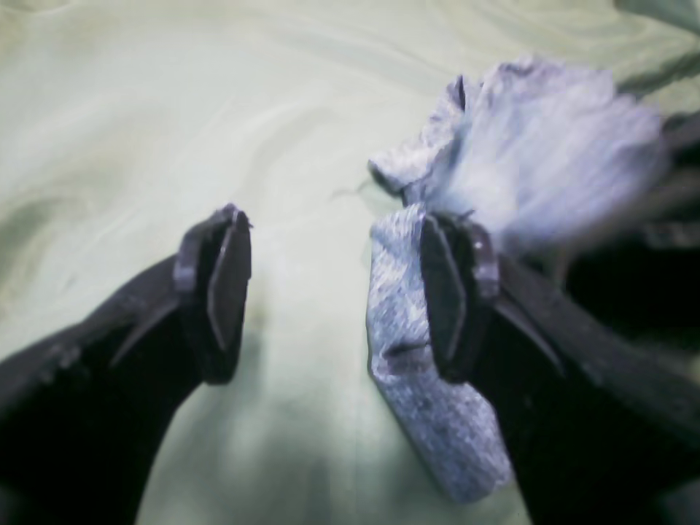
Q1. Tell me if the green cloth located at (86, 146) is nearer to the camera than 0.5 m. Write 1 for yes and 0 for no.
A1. 1

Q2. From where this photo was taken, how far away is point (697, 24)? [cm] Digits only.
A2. 38.1

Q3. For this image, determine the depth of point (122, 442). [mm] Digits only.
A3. 67

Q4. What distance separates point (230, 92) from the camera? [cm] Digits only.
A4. 28.7

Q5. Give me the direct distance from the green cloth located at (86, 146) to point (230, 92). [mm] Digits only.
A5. 103

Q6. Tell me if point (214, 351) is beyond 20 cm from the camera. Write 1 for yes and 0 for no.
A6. 0

